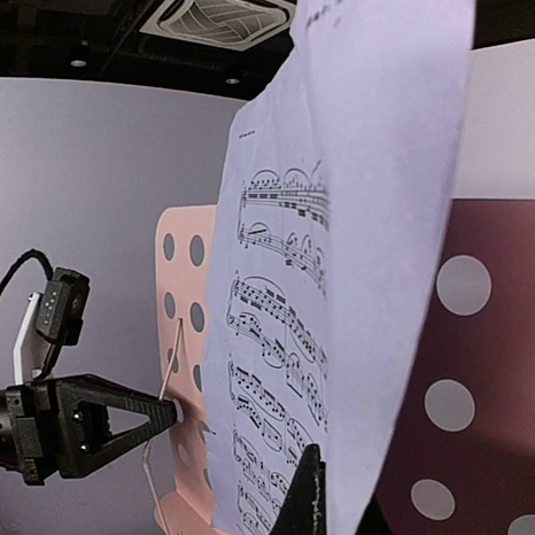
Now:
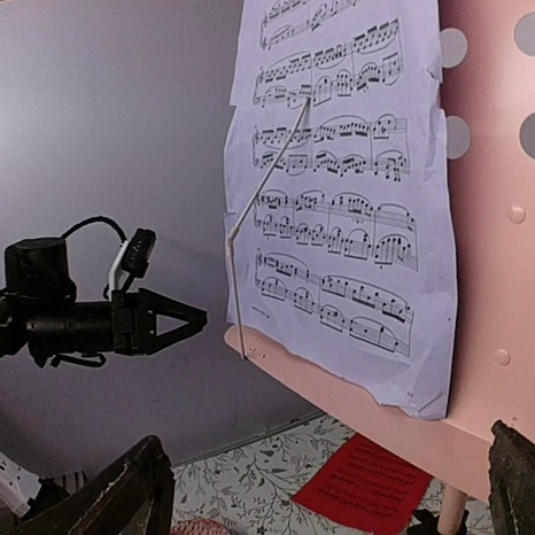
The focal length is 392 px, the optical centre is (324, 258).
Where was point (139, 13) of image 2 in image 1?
[58, 106]
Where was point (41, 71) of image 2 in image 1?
out of view
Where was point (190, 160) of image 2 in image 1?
[105, 271]
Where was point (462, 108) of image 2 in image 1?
hidden
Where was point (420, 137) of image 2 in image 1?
hidden
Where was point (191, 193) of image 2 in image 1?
[107, 305]
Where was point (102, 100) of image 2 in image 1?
[17, 204]
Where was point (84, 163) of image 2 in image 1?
out of view
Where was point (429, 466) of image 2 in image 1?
out of view
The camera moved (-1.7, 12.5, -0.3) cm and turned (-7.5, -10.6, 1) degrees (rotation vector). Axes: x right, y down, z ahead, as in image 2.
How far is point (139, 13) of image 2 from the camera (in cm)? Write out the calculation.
Same point in image 1: (58, 106)
Lens distortion: too large to triangulate
Depth ≈ 55.9 cm
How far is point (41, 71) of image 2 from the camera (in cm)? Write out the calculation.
Same point in image 1: out of view, so can't triangulate
Depth ≈ 49.1 cm
